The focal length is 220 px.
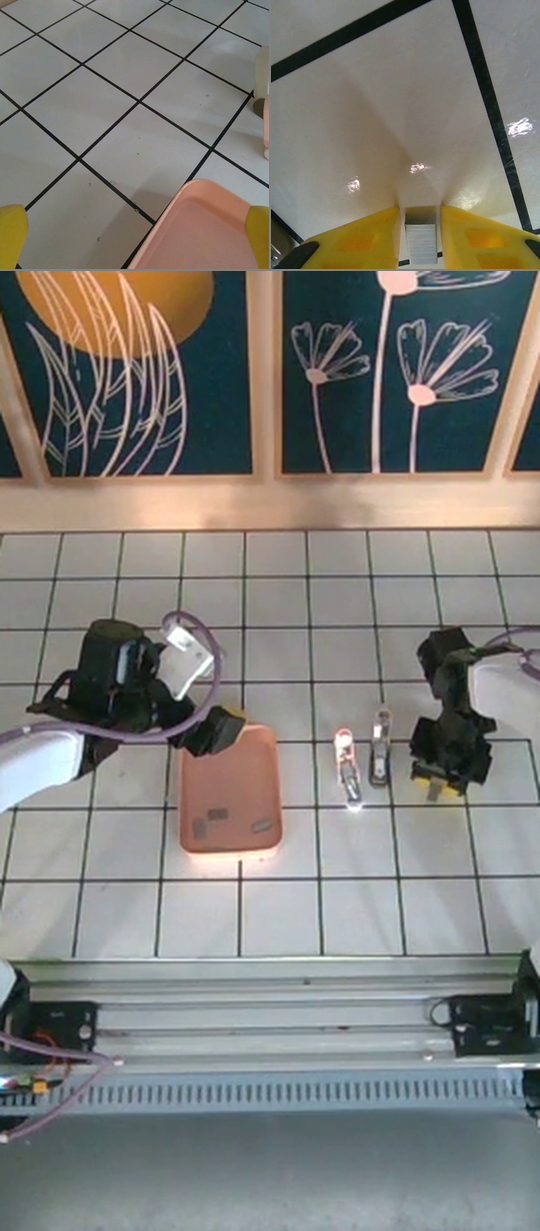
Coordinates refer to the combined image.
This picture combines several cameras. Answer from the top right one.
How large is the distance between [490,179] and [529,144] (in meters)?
0.02

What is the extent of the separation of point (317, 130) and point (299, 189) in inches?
1.18

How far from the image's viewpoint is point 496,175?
3.16 inches

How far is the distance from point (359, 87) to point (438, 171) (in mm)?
40

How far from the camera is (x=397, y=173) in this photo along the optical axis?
0.272ft

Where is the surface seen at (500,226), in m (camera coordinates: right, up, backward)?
(0.031, -0.029, -0.069)

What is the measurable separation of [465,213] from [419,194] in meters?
0.02

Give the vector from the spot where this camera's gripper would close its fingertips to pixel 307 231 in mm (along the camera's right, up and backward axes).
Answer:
(-51, -9, -10)

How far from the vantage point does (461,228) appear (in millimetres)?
69

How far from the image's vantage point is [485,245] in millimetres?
71

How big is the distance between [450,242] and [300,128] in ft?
0.20

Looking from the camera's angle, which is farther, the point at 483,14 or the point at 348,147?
the point at 348,147

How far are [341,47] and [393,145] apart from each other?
3.5 centimetres

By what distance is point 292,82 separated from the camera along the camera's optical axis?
6.9 centimetres

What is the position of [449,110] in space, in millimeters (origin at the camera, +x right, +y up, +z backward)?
(14, 8, -69)

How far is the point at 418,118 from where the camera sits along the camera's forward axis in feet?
0.23

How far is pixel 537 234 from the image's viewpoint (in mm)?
93

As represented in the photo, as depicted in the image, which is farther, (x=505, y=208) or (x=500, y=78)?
(x=505, y=208)

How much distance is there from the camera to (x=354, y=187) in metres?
0.09

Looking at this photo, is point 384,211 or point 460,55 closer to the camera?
point 460,55

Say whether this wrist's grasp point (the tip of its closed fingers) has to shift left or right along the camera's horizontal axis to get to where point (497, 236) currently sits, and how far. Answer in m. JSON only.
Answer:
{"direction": "right", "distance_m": 0.022}

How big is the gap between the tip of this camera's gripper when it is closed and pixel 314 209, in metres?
0.04

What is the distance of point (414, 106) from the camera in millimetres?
70

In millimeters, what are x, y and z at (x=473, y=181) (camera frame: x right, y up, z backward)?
(26, -18, -82)
